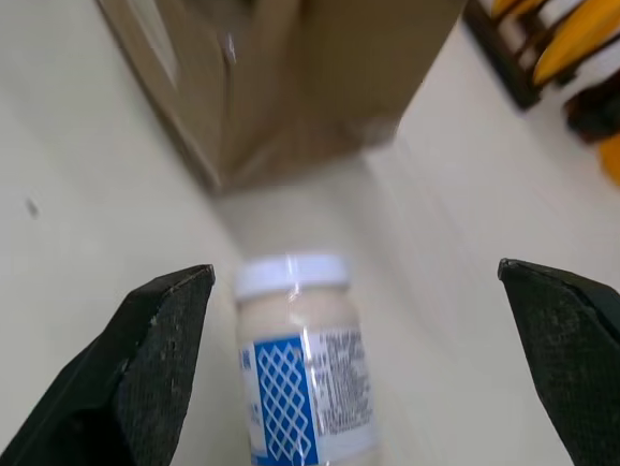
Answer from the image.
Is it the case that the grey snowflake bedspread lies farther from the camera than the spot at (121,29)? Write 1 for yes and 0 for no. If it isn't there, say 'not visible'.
not visible
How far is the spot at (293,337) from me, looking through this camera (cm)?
It's about 13 centimeters away.
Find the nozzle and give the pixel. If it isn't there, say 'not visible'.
not visible
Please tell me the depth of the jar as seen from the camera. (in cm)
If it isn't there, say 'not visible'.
The jar sits about 13 centimeters away.
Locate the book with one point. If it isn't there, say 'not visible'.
not visible
